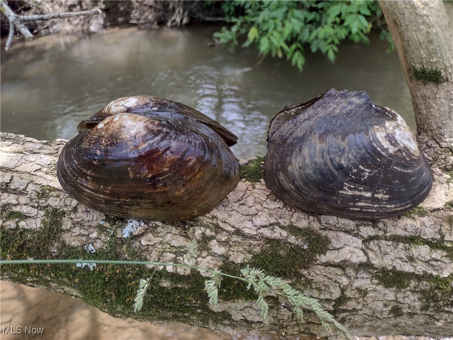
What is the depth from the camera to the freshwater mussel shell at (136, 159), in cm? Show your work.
Edge pixels: (56, 163), (239, 163)
Physical size across the view ≈ 14.3 cm
Size in pixels = 239 − 56 = 183 px
Focal length ≈ 350 px
Depth = focal length × physical size ÷ size in pixels = 350 × 14.3 ÷ 183 = 27.3 cm
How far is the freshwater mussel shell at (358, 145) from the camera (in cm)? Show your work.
Edge pixels: (263, 173), (432, 173)
Physical size across the view ≈ 13.5 cm
Size in pixels = 432 − 263 = 169 px
Depth = focal length × physical size ÷ size in pixels = 350 × 13.5 ÷ 169 = 28.0 cm
